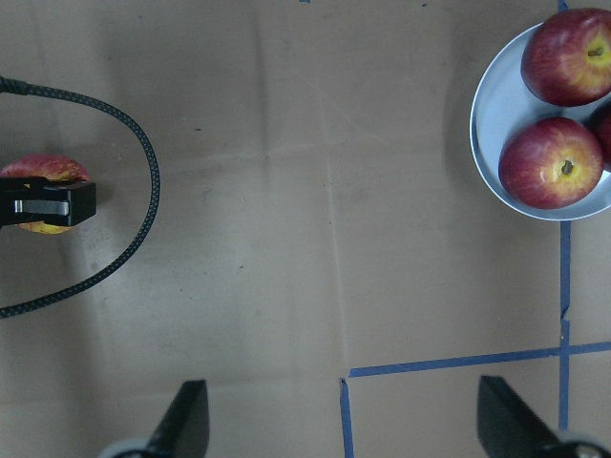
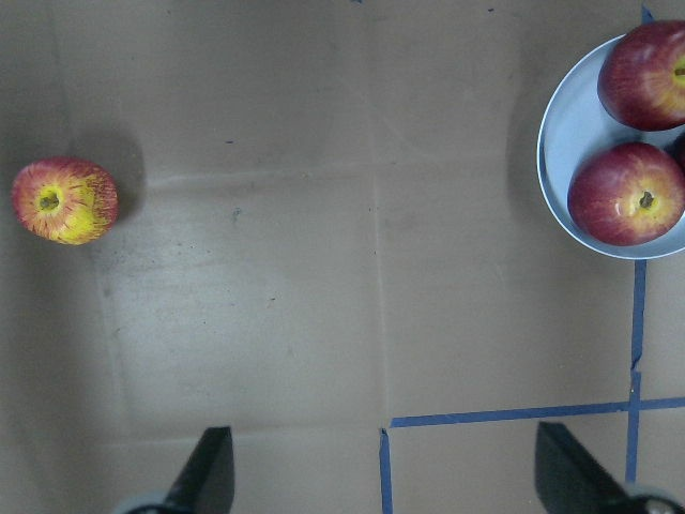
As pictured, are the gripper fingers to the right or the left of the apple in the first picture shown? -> left
